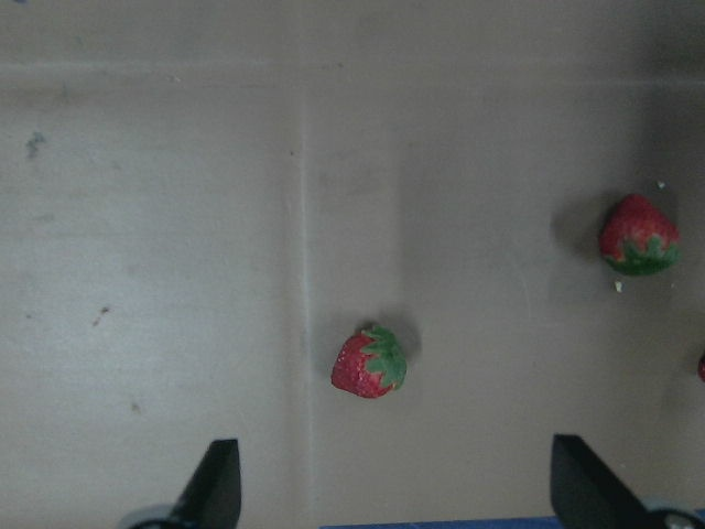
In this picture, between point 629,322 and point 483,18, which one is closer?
point 483,18

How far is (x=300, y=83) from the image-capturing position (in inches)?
8.31

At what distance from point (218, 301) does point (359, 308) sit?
2.52 inches

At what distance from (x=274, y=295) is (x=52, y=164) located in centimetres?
10.9

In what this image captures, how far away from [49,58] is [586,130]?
22.5 centimetres

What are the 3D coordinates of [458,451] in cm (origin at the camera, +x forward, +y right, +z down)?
(25.4, 5.2, 9.2)

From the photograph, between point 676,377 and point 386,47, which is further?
point 676,377

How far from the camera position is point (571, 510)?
0.13 meters

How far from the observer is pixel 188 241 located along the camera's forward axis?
22.5 centimetres

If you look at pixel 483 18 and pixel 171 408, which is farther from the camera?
pixel 171 408

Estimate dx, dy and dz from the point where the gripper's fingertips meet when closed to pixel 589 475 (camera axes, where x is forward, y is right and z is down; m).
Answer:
(-0.039, 0.044, -0.008)

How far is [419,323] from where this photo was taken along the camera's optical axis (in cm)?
23.7

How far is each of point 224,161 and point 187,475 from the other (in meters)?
0.15

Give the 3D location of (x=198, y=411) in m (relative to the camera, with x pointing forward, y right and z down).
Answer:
(0.244, -0.074, 0.069)

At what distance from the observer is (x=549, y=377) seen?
0.25m

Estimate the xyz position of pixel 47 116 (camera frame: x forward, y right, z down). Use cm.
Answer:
(21.0, -12.6, -6.2)

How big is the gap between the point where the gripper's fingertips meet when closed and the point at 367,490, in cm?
11.2

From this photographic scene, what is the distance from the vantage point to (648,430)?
254 mm

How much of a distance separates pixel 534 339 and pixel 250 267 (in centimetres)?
13.6

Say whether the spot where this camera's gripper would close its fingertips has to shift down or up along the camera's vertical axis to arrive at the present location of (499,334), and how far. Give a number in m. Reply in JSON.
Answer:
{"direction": "up", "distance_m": 0.026}

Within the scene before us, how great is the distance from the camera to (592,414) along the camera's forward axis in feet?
0.82

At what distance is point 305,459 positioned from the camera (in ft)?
0.83

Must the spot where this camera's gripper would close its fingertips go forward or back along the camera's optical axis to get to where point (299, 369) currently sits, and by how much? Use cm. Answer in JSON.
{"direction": "forward", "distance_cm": 8.0}

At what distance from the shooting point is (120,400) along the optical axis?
0.790 ft

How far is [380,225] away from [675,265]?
13.8cm
